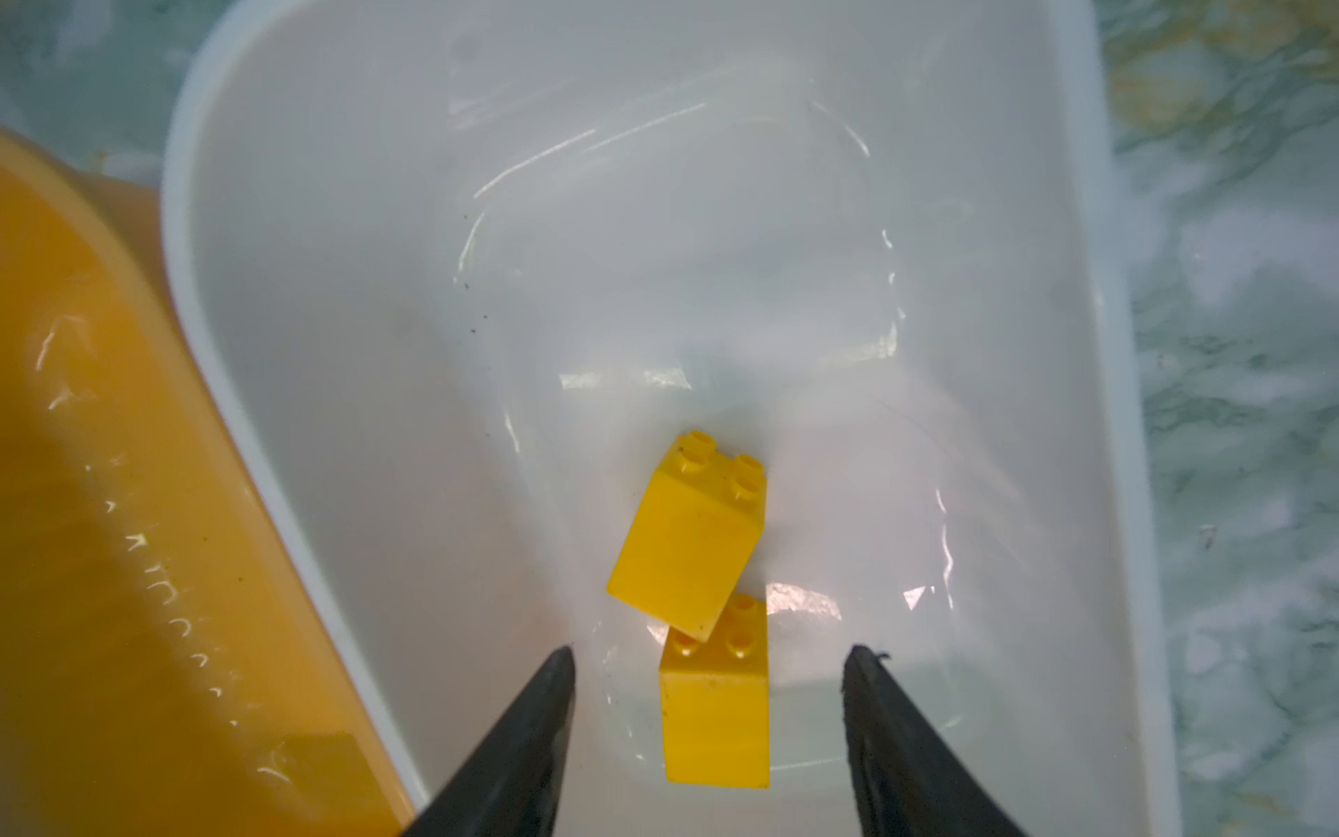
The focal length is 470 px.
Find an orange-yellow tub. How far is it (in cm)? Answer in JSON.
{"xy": [183, 719], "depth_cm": 18.9}
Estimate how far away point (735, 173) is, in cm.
13.1
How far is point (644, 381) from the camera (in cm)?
14.7
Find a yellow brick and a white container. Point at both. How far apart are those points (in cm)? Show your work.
Yellow brick: at (694, 533), depth: about 12.2 cm
White container: at (541, 234), depth: about 14.0 cm
Difference in the image plane: about 9.2 cm
Depth difference = 14.0 - 12.2 = 1.8 cm
Straight-line distance = sqrt(difference in the image plane^2 + depth difference^2) = sqrt(9.2^2 + 1.8^2) = 9.4 cm
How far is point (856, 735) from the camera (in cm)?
7.9
